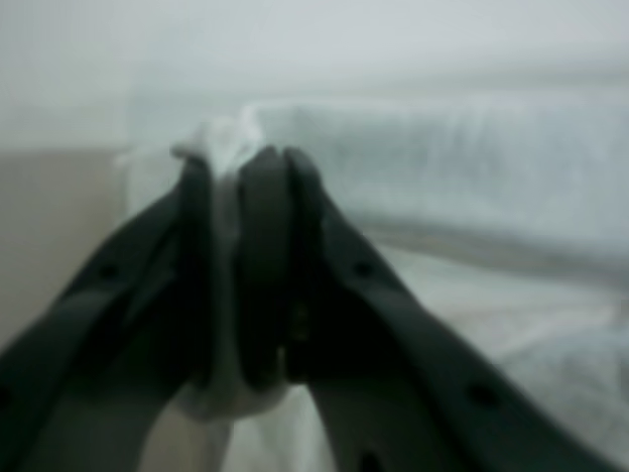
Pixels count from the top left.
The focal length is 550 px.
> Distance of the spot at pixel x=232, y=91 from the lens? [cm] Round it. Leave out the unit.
18
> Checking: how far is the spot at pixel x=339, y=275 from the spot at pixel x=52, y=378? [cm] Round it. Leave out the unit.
4
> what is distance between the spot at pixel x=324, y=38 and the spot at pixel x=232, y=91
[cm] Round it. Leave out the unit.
4
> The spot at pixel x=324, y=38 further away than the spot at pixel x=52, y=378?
Yes.
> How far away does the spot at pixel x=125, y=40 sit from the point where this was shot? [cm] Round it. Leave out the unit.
18
